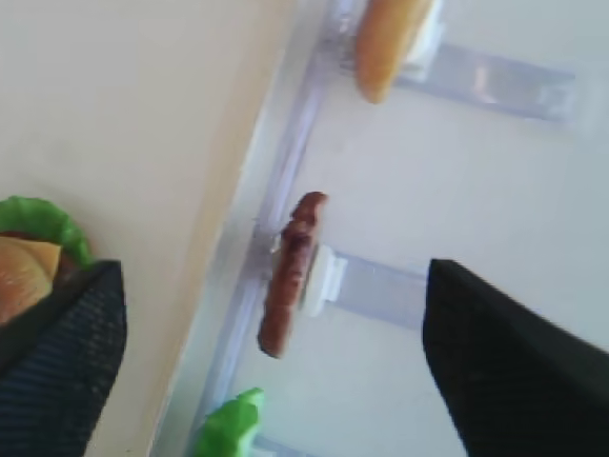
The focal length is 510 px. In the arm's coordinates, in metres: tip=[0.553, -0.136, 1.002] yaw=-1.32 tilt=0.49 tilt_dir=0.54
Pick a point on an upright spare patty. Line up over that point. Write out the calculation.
Upright spare patty: at (288, 273)
Spot straight below the gripper: (311, 264)
Offset right in the image ≈ -0.010 m
Offset up in the image ≈ -0.005 m
Image right, in the arm's axes = (cos(yaw), sin(yaw)) = (cos(-1.32), sin(-1.32)) = (0.248, -0.969)
Image up, in the arm's axes = (-sin(yaw), cos(yaw)) = (0.969, 0.248)
Move = offset right × image right + offset up × image up = -0.010 × (0.248, -0.969) + (-0.005) × (0.969, 0.248) = (-0.007, 0.008) m
New position = tip + move = (0.553, -0.136) + (-0.007, 0.008) = (0.546, -0.128) m
Length of the move = √((-0.007)² + 0.008²) = 0.011 m
Already lined up (within 0.02 m)? 0.011 < 0.02, so yes
